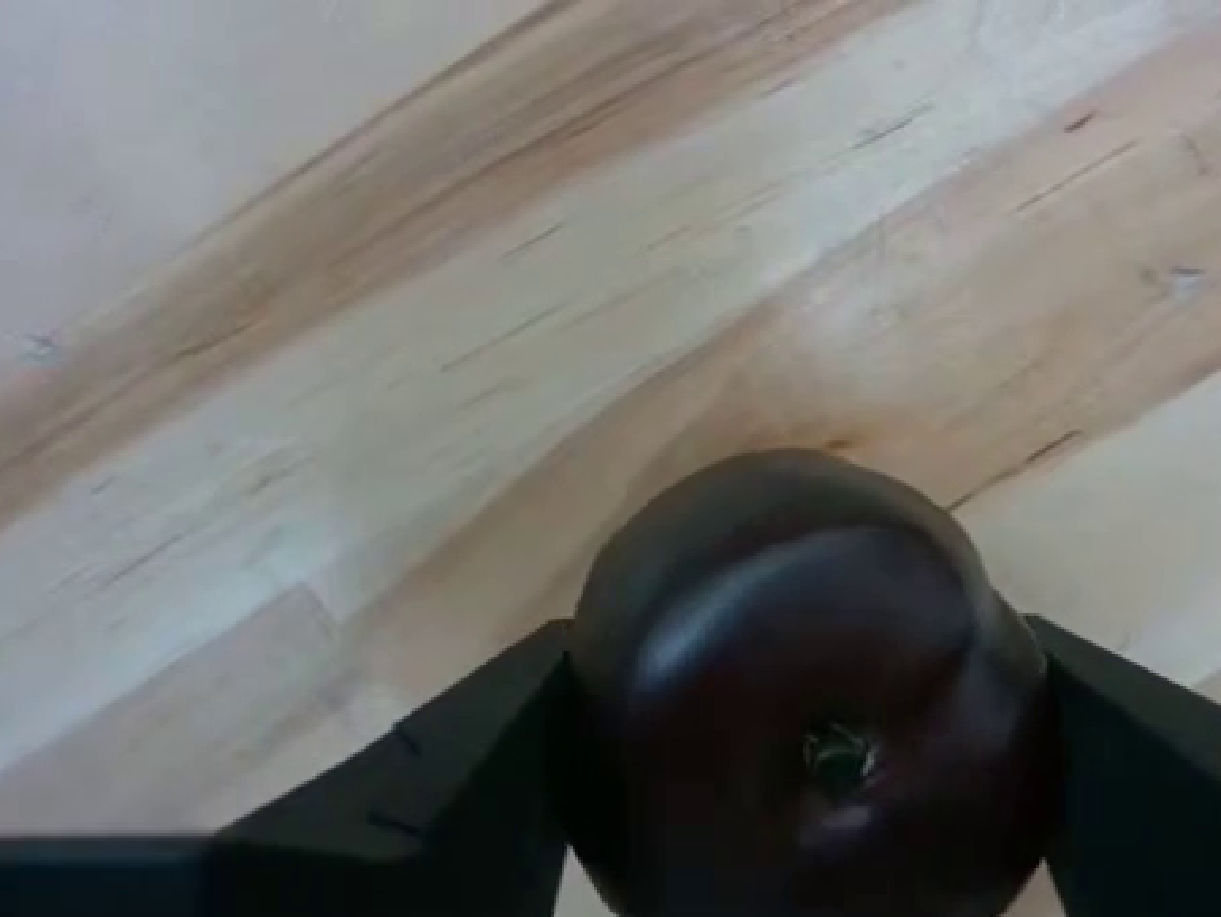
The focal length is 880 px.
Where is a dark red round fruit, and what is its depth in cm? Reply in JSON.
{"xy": [807, 796], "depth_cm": 8.2}
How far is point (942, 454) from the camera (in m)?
0.12
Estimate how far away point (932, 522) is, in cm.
9.2
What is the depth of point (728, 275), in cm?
11.5
